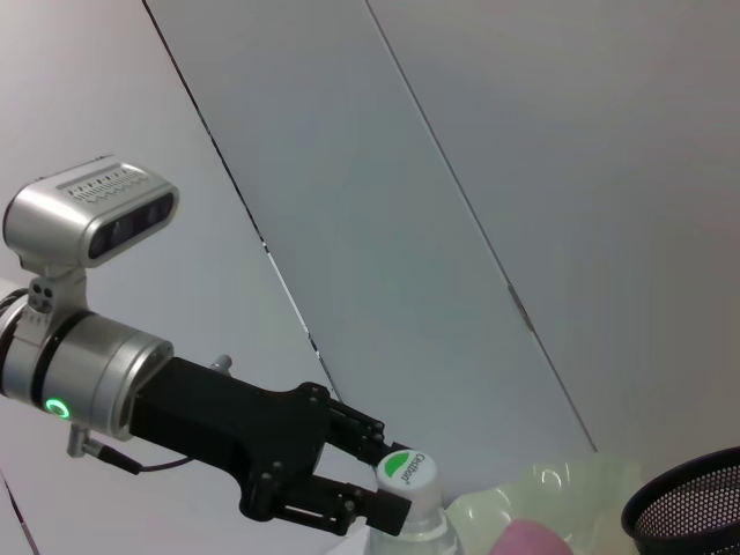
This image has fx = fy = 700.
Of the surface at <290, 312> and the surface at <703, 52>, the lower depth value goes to the surface at <703, 52>.
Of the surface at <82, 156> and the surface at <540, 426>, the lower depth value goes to the surface at <540, 426>.
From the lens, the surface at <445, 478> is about 32.9 inches away.
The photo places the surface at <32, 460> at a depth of 30.5 inches.
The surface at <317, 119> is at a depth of 30.6 inches.
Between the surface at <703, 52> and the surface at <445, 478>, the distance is 22.0 inches.
